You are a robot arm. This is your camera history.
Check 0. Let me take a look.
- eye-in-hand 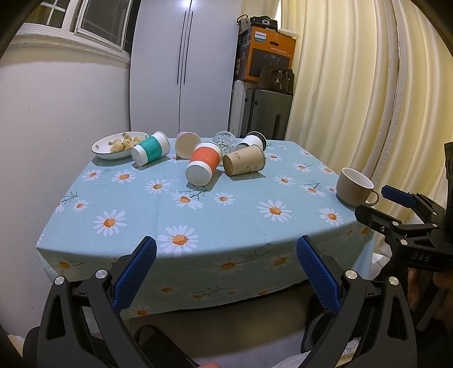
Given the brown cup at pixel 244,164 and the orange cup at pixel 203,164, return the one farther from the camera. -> The brown cup.
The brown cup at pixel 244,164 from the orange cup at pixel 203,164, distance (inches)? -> 4.1 inches.
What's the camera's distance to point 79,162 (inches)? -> 26.1 inches.
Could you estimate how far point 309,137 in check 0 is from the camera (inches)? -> 46.9 inches.
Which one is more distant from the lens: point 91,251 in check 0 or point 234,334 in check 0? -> Point 234,334 in check 0.
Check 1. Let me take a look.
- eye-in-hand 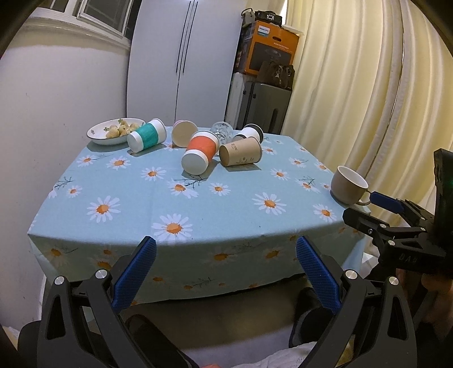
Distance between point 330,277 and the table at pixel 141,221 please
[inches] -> 9.9 inches.
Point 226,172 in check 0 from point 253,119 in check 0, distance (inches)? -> 41.5 inches.
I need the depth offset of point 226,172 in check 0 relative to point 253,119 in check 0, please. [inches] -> -35.1 inches.
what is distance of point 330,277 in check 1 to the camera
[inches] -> 2.6 inches.
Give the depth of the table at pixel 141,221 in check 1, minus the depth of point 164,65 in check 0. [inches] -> -39.2 inches.
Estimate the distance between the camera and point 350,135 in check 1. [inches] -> 33.6 inches.
